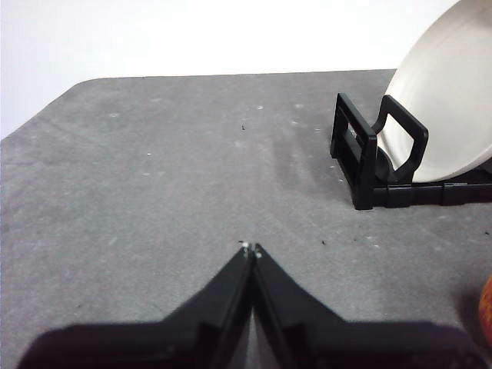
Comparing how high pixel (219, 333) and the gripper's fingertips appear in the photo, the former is lower.
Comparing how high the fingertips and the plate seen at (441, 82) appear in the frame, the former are lower.
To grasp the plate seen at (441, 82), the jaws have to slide right.
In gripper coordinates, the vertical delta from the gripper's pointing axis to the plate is 4.2 cm up.
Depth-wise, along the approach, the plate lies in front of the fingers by 28.7 cm.
